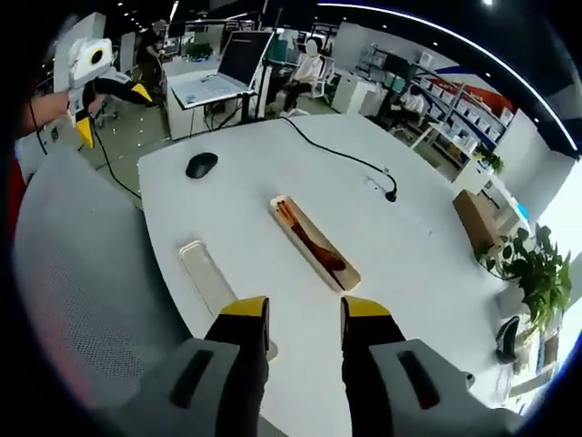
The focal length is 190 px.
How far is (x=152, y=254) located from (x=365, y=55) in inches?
234.01

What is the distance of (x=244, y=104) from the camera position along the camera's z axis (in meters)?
0.780

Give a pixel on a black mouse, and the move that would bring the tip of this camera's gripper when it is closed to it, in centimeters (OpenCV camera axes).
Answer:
(201, 165), offset (-25.7, -17.3, 29.6)

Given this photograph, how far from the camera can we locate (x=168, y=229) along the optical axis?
325 millimetres

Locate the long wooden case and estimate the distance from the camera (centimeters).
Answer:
[315,242], 37.2 centimeters

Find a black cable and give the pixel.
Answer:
[333, 152]

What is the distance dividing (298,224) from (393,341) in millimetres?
338

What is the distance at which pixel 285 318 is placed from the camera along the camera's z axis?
0.915 ft

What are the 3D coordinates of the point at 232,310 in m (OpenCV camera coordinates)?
(-0.035, 0.050, 0.085)

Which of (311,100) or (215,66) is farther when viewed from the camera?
(311,100)

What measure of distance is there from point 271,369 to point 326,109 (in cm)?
371.7

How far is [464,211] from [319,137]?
69.1cm

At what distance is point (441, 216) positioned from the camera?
578 millimetres

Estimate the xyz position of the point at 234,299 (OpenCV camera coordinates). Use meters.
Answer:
(-0.108, 0.141, 0.278)

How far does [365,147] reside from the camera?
29.54 inches

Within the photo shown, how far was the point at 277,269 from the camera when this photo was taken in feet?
1.096

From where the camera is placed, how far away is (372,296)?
33.3cm

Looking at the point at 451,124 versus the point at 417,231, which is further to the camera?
the point at 451,124

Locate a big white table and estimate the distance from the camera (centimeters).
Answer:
(400, 264), 39.8 centimeters

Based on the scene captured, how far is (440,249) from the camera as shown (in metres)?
0.463

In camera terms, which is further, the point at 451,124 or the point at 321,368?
the point at 451,124
